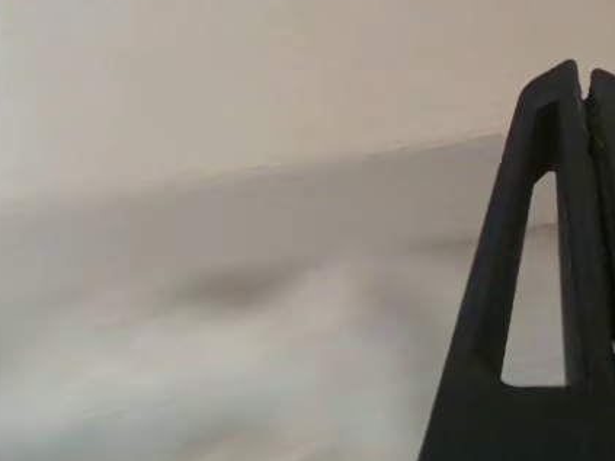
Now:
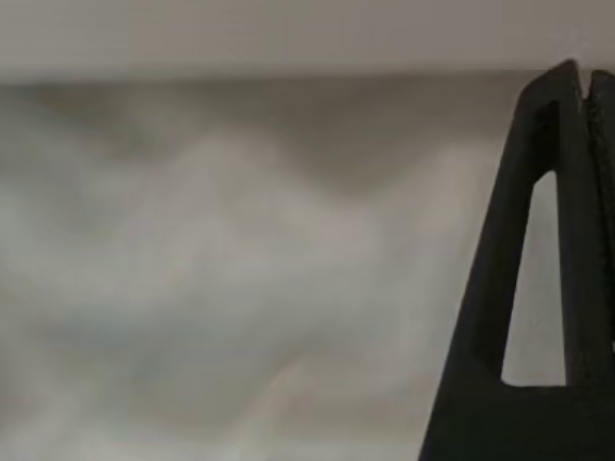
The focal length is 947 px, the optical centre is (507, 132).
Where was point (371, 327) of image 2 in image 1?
[270, 413]
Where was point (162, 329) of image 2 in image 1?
[69, 444]
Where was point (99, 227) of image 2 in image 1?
out of view
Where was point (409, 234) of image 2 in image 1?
[292, 334]
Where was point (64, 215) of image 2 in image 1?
out of view
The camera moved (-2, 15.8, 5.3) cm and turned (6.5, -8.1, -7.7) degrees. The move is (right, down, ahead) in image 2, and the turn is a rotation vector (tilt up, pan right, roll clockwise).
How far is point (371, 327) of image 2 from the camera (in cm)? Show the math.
In image 1: (270, 413)
Lens distortion: small
Corrected for the turn = (270, 413) rotated by (-6.5, 8.1, 7.7) degrees = (359, 498)
Parallax in y = 498 - 327 = 171 px
Pixels from centre = 498 - 132 = 366 px
Depth = (focal length * move down - pixels from centre * move ahead) / parallax = (947 * 15.8 - 366 * 5.3) / 171 = (14962.6 - 1939.8) / 171 = 13022.8 / 171 = 76.2 cm
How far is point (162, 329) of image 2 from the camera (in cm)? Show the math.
In image 1: (69, 444)
Lens distortion: small
Corrected for the turn = (69, 444) rotated by (-6.5, 8.1, 7.7) degrees = (165, 493)
Parallax in y = 493 - 329 = 164 px
Pixels from centre = 493 - 132 = 361 px
Depth = (focal length * move down - pixels from centre * move ahead) / parallax = (947 * 15.8 - 361 * 5.3) / 164 = (14962.6 - 1913.3) / 164 = 13049.3 / 164 = 79.6 cm
